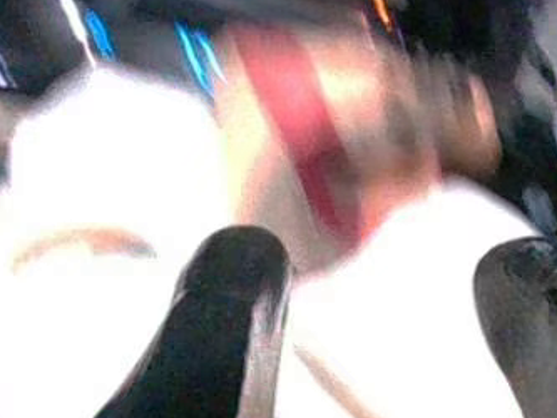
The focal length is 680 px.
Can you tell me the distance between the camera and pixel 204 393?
6.5 cm

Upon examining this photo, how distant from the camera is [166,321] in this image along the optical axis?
7.4 cm

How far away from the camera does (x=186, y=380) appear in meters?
0.07

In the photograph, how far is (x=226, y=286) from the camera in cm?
8.0
